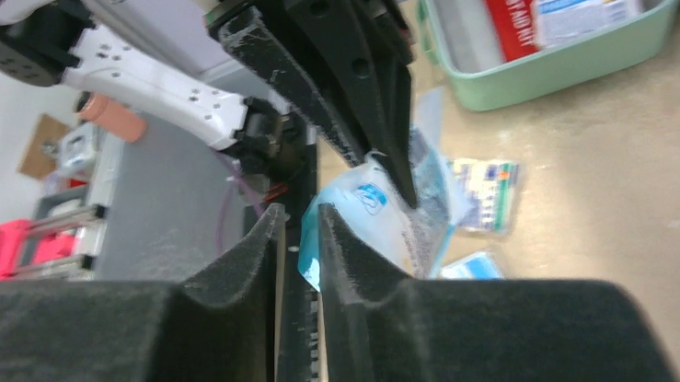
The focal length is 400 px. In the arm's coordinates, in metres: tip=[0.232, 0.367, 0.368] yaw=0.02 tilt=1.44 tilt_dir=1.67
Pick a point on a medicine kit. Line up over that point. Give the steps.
Medicine kit: pixel (494, 83)
Spot straight below the gripper: (480, 327)
Gap right in the image ≈ 0.077 m
Gap up in the image ≈ 0.243 m
Image right, in the arm's axes = (cos(yaw), sin(yaw)) = (cos(0.02), sin(0.02)) = (1.000, 0.020)
Image up, in the arm's axes = (-sin(yaw), cos(yaw)) = (-0.020, 1.000)
Move = gap right * image right + gap up * image up = 0.077 * (1.000, 0.020) + 0.243 * (-0.020, 1.000) = (0.072, 0.245) m
Target = tip + move = (0.232, 0.367) + (0.072, 0.245) = (0.304, 0.612) m
Length of the move = sqrt(0.072^2 + 0.245^2) = 0.255 m
Lined up already (within 0.02 m)? 0.255 >= 0.02, so no
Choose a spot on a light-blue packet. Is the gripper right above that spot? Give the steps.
Light-blue packet: pixel (377, 215)
Spot straight below the gripper: (480, 327)
Gap right in the image ≈ 0.013 m, after correcting for the viewing angle (in raw pixels, the point is left of the landing spot)
Gap up in the image ≈ 0.009 m
Image right, in the arm's axes = (cos(yaw), sin(yaw)) = (cos(0.02), sin(0.02)) = (1.000, 0.020)
Image up, in the arm's axes = (-sin(yaw), cos(yaw)) = (-0.020, 1.000)
Move = gap right * image right + gap up * image up = 0.013 * (1.000, 0.020) + 0.009 * (-0.020, 1.000) = (0.013, 0.009) m
Target = tip + move = (0.232, 0.367) + (0.013, 0.009) = (0.245, 0.376) m
Length of the move = sqrt(0.013^2 + 0.009^2) = 0.016 m
Lined up (within 0.02 m)? 0.016 < 0.02, so yes
